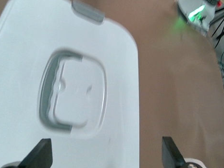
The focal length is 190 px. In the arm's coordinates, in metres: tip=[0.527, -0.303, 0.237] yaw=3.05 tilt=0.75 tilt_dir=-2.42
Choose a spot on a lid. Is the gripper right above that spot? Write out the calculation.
Lid: pixel (22, 97)
Spot straight below the gripper: (71, 146)
Error right in the picture: about -0.068 m
Error up in the picture: about 0.056 m
Picture right, in the arm's axes = (cos(yaw), sin(yaw)) = (cos(3.05), sin(3.05)) = (-0.996, 0.091)
Picture up, in the arm's axes = (-sin(yaw), cos(yaw)) = (-0.091, -0.996)
Move = error right * picture right + error up * picture up = -0.068 * (-0.996, 0.091) + 0.056 * (-0.091, -0.996) = (0.063, -0.062) m
New position = tip + move = (0.527, -0.303) + (0.063, -0.062) = (0.590, -0.365) m
Length of the move = sqrt(0.063^2 + (-0.062)^2) = 0.088 m
Lined up (within 0.02 m)? 0.088 >= 0.02, so no
